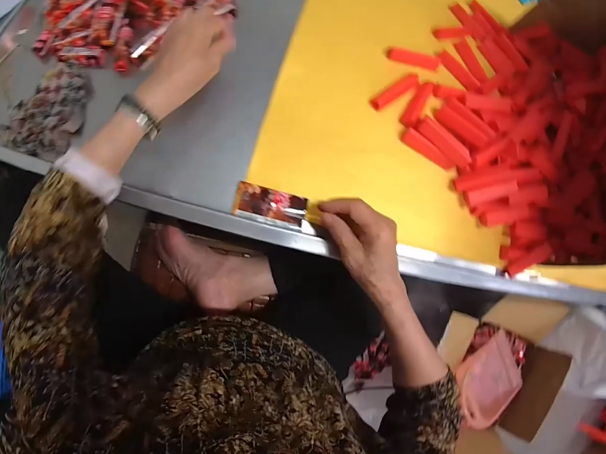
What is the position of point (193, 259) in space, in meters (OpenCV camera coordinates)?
(-0.169, 0.052, 0.468)

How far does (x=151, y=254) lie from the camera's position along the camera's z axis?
509 mm

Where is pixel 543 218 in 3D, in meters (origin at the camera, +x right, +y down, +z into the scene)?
(0.388, -0.005, 0.402)

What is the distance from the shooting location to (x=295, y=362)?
0.358 meters

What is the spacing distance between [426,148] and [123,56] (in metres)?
0.430

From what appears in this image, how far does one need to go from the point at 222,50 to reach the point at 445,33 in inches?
14.73

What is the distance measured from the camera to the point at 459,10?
0.421m

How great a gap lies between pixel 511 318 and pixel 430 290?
0.287 m

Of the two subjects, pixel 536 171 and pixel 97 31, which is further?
pixel 536 171

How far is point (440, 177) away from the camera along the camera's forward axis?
0.409 m

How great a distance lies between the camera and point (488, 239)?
41.3 cm

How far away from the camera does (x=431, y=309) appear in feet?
2.452

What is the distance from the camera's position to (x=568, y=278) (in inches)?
16.53

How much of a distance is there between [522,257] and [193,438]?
48.3 centimetres

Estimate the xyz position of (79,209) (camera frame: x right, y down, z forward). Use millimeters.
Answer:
(-197, -12, 228)

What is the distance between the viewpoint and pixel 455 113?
39.6 centimetres

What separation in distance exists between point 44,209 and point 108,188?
6.8 centimetres

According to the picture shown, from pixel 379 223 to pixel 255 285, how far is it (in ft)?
0.836

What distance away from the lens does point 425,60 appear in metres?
0.406
